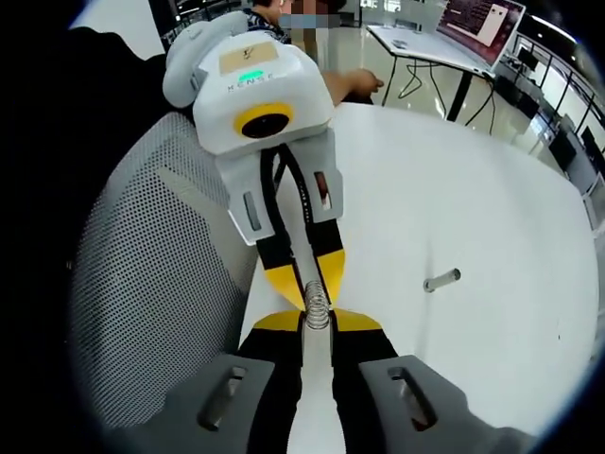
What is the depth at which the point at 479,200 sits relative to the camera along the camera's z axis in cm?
23.7

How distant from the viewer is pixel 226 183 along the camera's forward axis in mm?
124

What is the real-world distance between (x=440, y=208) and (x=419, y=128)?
0.620 ft

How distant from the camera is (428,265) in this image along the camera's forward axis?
0.673 feet

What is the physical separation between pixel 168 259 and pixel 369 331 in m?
0.178

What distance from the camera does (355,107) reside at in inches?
14.13

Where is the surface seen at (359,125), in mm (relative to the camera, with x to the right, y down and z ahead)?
(91, -182, 329)

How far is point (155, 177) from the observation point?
138mm

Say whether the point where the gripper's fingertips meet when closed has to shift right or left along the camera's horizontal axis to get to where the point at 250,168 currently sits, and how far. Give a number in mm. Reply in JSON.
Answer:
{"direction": "left", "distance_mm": 43}

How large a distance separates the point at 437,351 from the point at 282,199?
277mm

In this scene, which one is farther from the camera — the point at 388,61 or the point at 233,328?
the point at 388,61

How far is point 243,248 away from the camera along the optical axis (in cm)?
24.0

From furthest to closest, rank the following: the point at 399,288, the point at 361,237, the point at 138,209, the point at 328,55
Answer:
the point at 328,55
the point at 361,237
the point at 399,288
the point at 138,209

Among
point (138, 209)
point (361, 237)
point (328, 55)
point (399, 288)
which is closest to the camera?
point (138, 209)

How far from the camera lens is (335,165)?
5.14 inches

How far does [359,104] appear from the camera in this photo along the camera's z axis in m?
0.364

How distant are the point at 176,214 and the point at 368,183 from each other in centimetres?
23.9

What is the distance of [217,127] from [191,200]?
134mm

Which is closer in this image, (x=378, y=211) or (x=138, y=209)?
(x=138, y=209)

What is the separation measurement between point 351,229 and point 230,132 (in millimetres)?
188

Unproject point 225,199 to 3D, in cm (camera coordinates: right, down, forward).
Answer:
(-9.8, -2.9, 21.6)

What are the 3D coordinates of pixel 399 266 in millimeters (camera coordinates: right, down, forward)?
(102, 48, 210)

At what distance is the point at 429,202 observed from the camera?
0.243 meters

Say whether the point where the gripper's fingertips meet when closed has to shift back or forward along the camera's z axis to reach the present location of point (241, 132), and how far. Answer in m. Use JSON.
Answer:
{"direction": "back", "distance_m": 0.046}

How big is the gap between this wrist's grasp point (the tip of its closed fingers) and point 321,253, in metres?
0.043

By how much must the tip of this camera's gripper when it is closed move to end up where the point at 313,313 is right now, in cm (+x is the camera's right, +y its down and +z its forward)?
(-0.2, -0.5, -0.7)

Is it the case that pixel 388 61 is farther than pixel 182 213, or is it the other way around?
pixel 388 61
